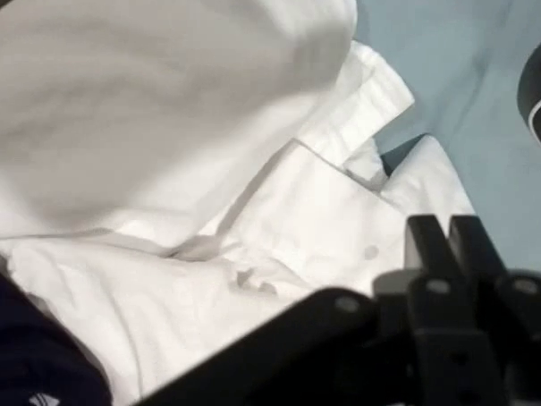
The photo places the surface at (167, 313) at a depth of 38.0 cm.
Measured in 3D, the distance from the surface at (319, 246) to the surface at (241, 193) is 5.6 cm.
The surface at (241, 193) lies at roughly 38.9 cm from the camera.
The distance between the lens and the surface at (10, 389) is 37.1 cm.
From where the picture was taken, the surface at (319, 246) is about 39.3 cm away.
